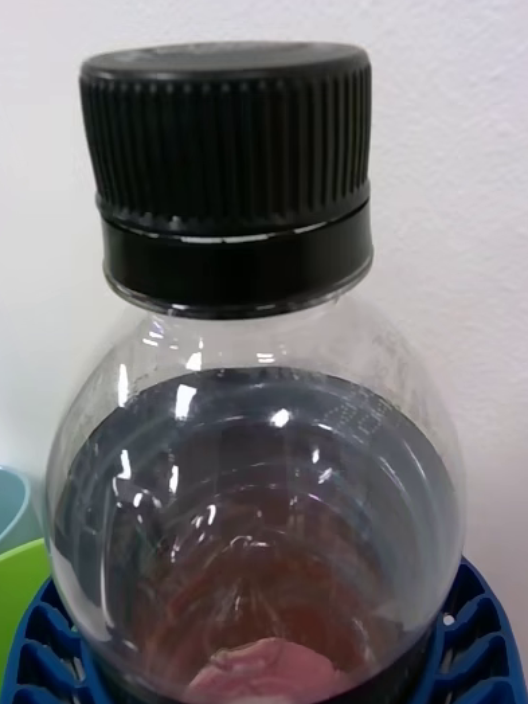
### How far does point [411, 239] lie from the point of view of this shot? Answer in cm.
20.2

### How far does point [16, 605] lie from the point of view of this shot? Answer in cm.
32.2

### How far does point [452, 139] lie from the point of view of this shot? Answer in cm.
18.2

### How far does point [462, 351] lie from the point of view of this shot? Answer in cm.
20.8

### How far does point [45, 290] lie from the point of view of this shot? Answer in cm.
31.8

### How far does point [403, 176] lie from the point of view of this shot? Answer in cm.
19.5

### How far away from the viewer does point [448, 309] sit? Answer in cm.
20.4

